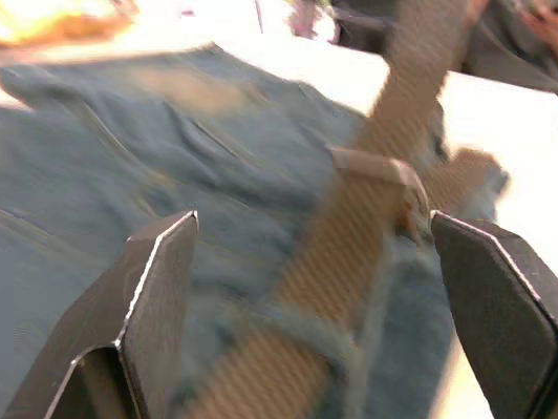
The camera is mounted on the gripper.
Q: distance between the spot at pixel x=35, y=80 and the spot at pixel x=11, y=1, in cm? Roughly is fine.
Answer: Close to 14 centimetres.
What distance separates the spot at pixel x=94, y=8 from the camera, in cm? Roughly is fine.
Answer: Depth: 49 centimetres.
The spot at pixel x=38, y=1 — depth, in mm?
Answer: 460 millimetres, roughly.
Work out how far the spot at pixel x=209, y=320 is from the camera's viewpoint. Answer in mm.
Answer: I'd say 198 millimetres.
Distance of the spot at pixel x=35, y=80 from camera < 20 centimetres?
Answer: No.
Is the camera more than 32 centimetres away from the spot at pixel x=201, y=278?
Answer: No.
